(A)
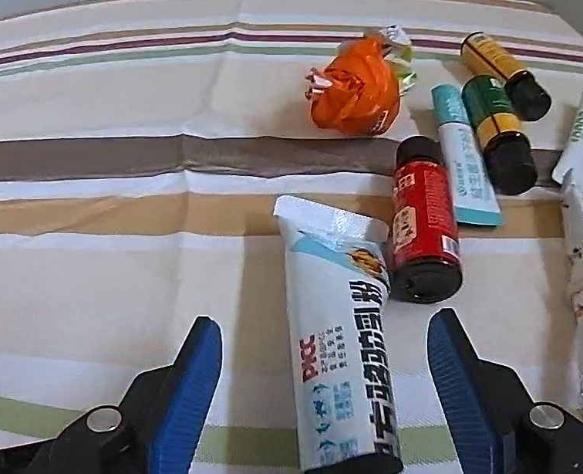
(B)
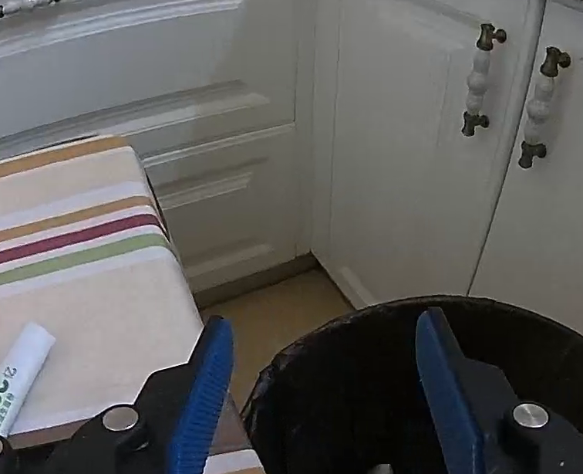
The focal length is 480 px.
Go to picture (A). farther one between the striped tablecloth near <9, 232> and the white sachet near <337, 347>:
striped tablecloth
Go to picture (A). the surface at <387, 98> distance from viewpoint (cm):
20.2
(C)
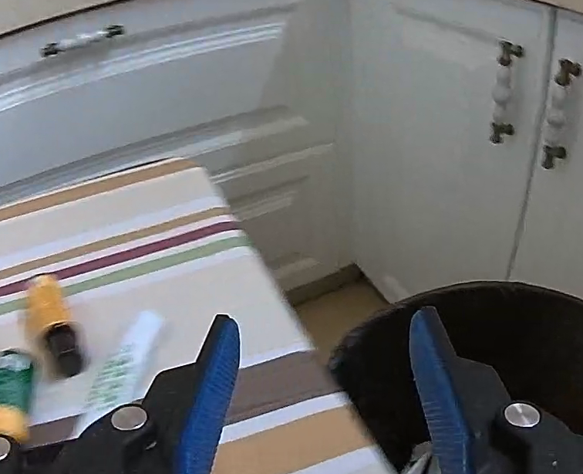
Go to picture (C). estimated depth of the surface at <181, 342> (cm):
24.3
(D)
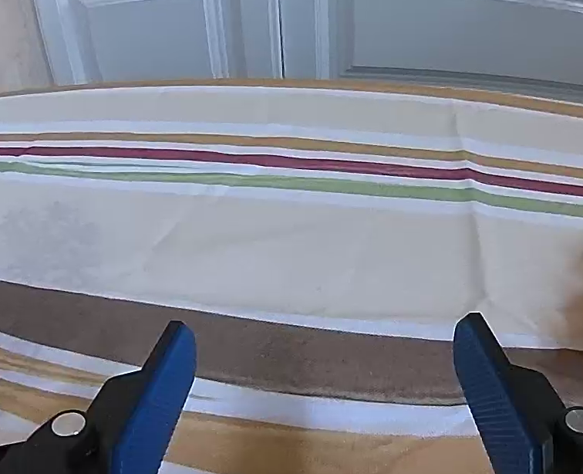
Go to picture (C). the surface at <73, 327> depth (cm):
23.5
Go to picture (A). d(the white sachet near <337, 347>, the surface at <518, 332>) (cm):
7.5
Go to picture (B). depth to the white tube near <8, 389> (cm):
16.2
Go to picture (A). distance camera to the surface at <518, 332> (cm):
15.0
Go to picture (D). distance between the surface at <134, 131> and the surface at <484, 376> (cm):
29.1
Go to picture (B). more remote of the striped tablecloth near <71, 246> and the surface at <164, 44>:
surface at <164, 44>
